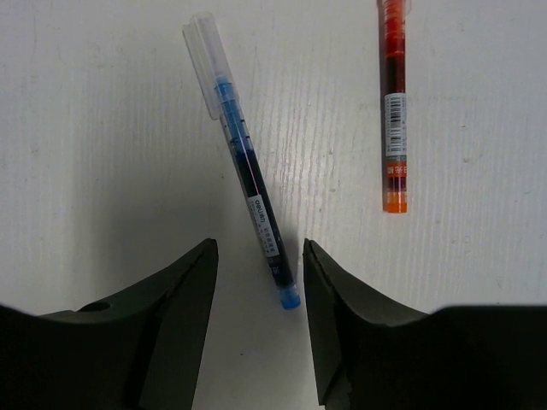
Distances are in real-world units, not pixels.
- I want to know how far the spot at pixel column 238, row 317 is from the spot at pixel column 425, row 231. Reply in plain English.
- distance from the spot at pixel column 238, row 317 to the spot at pixel column 425, row 231 is roughly 10.7 centimeters
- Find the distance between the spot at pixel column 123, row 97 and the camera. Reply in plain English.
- The picture puts the spot at pixel column 123, row 97 at a depth of 15.3 centimeters.
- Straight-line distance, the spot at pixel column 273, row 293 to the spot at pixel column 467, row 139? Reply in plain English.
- The distance from the spot at pixel column 273, row 293 to the spot at pixel column 467, row 139 is 12.9 centimeters.
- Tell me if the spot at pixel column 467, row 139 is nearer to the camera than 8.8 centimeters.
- no
